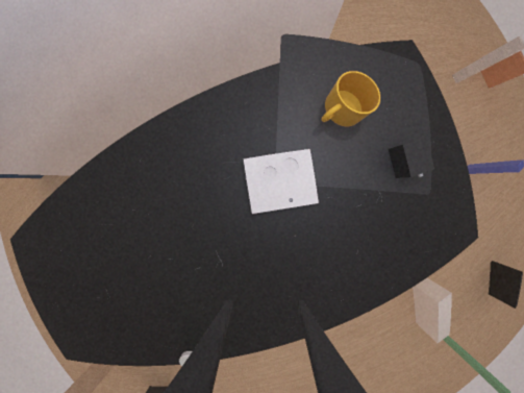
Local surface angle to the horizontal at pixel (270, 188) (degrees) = 0
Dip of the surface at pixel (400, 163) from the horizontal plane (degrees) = 90
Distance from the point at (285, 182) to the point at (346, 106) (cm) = 19
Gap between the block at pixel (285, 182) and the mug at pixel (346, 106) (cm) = 6
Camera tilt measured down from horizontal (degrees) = 87
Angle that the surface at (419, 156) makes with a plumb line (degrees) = 90
